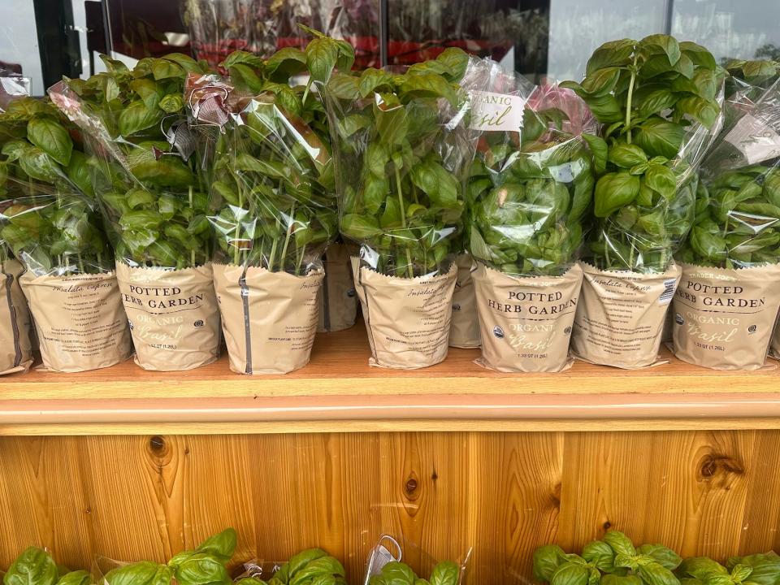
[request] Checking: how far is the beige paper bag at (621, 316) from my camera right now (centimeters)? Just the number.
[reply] 106.6
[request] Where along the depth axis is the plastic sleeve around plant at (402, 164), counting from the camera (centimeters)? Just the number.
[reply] 100.2
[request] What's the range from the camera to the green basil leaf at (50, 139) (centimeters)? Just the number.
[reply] 104.6
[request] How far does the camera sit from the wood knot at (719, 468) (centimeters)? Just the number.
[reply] 114.5
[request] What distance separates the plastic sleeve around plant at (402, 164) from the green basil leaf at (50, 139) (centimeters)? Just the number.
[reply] 42.4
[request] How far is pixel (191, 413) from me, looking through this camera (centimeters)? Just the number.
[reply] 106.7
